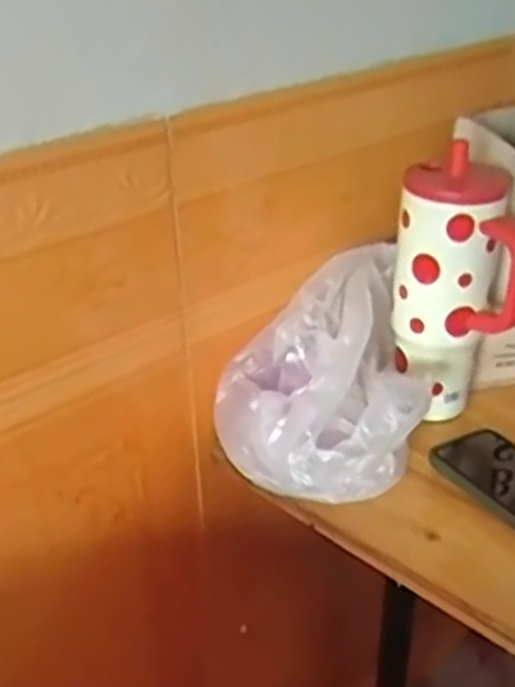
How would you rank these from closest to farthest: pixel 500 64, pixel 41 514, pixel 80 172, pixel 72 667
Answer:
pixel 80 172 < pixel 41 514 < pixel 72 667 < pixel 500 64

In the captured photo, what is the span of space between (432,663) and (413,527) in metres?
0.813

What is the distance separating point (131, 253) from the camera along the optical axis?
653 millimetres

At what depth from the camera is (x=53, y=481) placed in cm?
67.9

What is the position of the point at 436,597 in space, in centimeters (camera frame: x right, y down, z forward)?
(12.9, 18.3, 59.1)

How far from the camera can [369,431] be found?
0.657 meters

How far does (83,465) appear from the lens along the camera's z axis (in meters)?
0.695

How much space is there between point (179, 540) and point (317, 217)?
1.077ft

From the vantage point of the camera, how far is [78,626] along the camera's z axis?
75.0 cm

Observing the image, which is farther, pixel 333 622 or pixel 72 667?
pixel 333 622

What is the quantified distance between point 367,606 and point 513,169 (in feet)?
1.825

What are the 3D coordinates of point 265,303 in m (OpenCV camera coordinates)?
(0.008, -0.034, 0.773)

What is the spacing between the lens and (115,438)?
71.2 cm

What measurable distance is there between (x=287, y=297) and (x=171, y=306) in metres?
0.127

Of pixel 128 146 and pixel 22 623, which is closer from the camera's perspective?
pixel 128 146

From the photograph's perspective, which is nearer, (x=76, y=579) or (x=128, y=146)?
(x=128, y=146)

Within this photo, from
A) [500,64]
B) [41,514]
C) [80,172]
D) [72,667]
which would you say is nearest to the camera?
[80,172]

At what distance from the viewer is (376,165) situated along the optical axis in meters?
0.839

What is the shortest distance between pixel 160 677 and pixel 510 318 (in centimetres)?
51.9

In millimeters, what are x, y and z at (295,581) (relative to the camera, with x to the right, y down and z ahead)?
(41, 261, 913)

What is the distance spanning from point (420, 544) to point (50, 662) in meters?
0.352

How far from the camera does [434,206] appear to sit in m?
0.679

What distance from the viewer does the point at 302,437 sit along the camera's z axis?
2.123ft
